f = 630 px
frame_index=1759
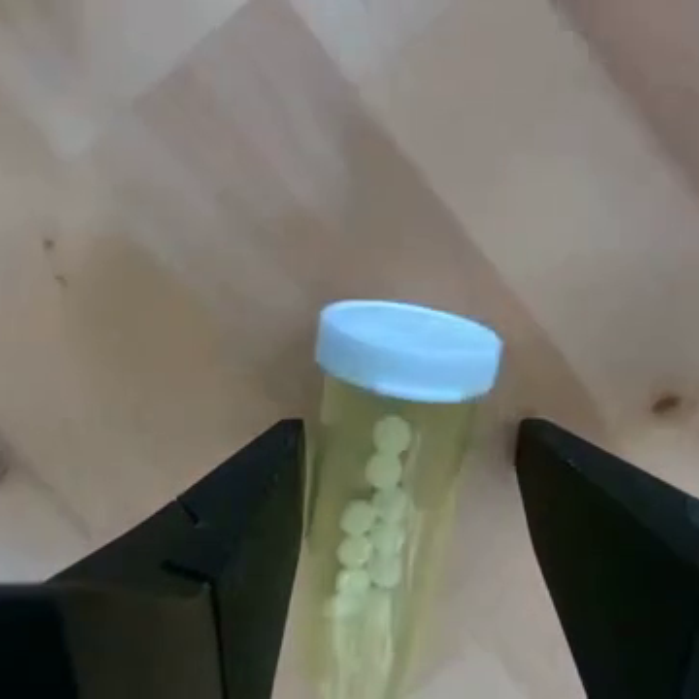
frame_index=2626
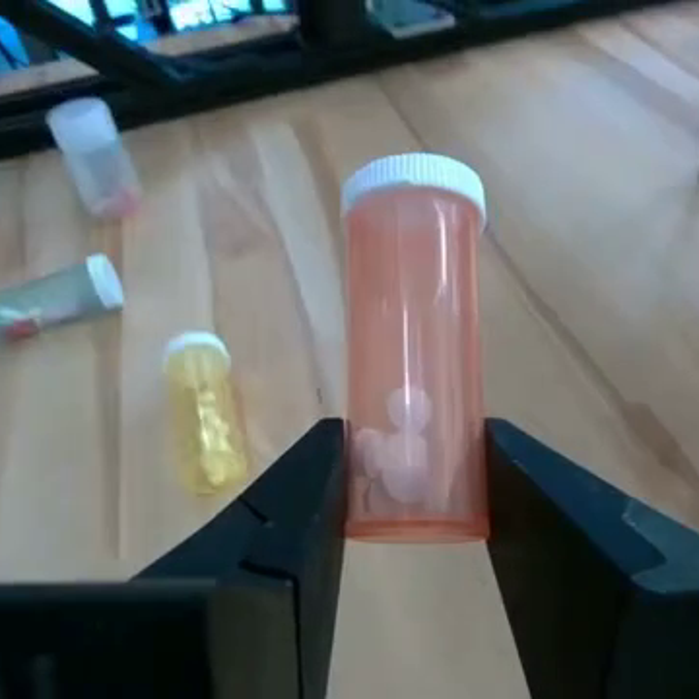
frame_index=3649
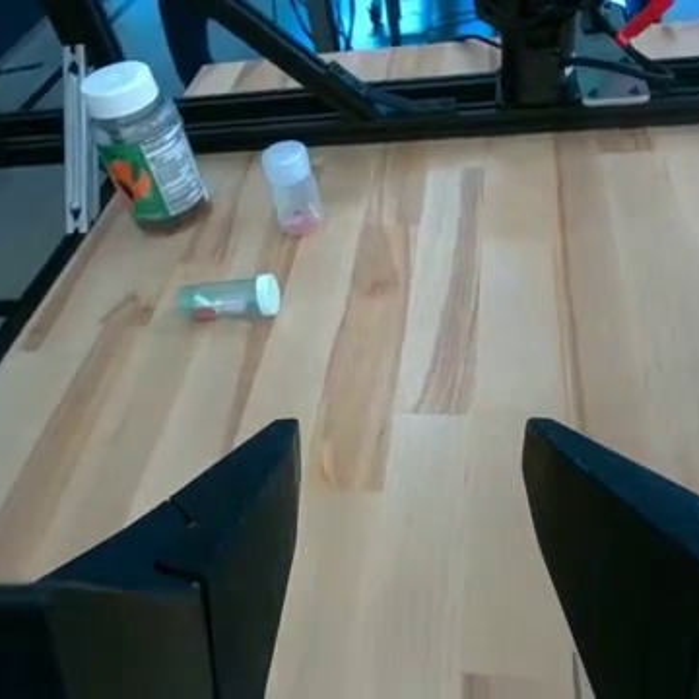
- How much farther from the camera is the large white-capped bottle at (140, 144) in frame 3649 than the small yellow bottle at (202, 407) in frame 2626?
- 189 mm
